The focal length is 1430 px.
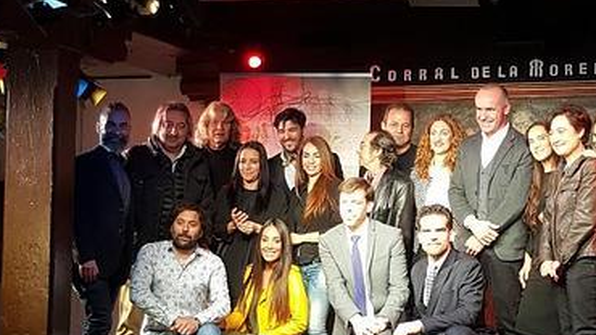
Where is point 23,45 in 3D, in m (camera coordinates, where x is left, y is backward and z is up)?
(1.86, -9.73, 0.82)

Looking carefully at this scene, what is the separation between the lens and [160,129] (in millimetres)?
10283

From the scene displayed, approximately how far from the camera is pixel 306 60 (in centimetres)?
1187

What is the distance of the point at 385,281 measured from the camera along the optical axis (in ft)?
31.2

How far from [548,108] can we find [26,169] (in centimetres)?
406

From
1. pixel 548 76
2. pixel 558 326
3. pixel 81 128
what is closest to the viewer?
pixel 558 326

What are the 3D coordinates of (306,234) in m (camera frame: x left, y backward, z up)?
(-0.06, -10.08, -0.47)

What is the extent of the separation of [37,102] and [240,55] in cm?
269

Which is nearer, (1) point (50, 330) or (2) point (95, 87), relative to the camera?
(1) point (50, 330)

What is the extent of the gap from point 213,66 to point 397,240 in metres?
3.38

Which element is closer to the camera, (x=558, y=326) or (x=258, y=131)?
(x=558, y=326)

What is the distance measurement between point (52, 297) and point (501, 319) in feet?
9.87

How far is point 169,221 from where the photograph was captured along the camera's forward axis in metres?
10.2

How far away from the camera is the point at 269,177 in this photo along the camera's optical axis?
34.0ft

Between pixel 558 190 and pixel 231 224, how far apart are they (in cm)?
251

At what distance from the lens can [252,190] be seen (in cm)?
1026

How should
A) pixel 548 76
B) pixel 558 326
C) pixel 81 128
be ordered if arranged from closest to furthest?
pixel 558 326
pixel 548 76
pixel 81 128

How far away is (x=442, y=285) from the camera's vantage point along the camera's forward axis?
9.12 m

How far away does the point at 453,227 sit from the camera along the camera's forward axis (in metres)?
9.89

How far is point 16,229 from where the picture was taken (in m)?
9.64

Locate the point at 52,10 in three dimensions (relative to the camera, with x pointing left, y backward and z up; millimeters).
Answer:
(1552, -9097, 992)

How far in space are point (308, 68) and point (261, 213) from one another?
201cm

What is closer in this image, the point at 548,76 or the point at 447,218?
the point at 447,218
